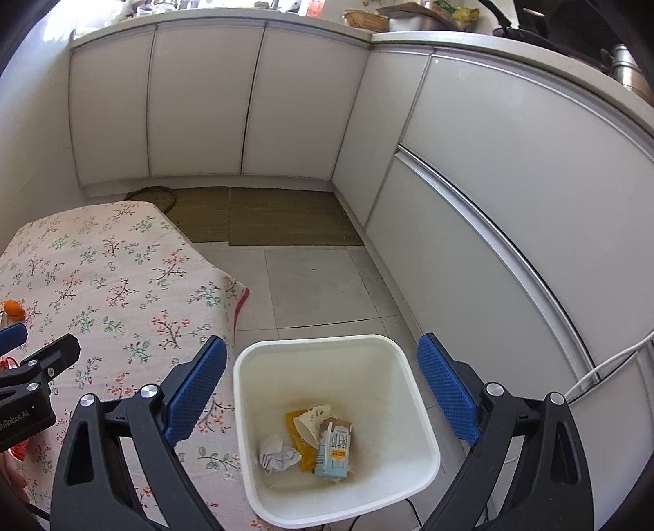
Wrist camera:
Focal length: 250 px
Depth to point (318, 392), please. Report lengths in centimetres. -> about 40.5 centimetres
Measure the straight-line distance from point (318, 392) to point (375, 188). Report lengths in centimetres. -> about 61.9 centimetres
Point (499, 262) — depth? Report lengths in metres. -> about 0.376 metres
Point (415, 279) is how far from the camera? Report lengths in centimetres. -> about 60.9 centimetres
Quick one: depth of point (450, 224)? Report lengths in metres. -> about 0.488 metres
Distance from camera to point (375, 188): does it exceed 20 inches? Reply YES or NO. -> YES
